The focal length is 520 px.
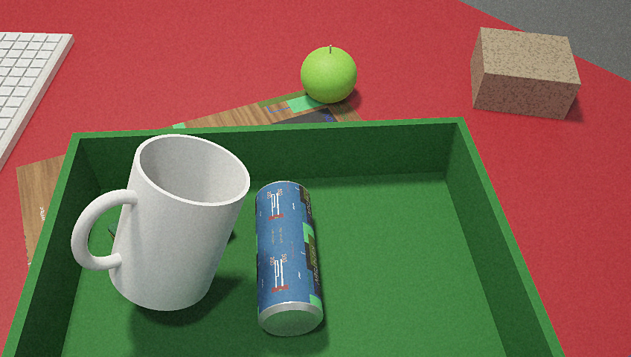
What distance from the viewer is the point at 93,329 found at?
43.8cm

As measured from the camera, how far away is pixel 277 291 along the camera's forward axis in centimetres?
41.0

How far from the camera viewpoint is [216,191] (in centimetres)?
41.9

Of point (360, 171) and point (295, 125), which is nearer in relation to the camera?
point (295, 125)

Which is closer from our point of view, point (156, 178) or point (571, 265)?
point (156, 178)

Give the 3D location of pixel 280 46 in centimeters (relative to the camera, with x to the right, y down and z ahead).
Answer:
(-4.9, -18.6, 73.3)

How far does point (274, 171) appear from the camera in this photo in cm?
54.7

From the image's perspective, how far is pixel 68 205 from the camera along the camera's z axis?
0.452 metres

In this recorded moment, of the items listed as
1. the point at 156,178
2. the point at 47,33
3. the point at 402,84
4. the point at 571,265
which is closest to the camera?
the point at 156,178

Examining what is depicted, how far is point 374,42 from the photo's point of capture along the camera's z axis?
748 millimetres

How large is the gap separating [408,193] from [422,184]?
0.067 ft

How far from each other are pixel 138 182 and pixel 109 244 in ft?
0.592

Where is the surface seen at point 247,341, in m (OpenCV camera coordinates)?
(-0.057, 0.136, 0.435)

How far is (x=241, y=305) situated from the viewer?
45.7 centimetres

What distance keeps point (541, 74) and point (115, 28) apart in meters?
0.577

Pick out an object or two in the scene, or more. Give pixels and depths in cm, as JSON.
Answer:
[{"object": "mug", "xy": [166, 226], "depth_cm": 34.7}, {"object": "box", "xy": [523, 74], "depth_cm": 61.2}, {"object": "can", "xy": [286, 261], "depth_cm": 42.6}]

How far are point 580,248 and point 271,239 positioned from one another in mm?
308

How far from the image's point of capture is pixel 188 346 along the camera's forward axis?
430mm
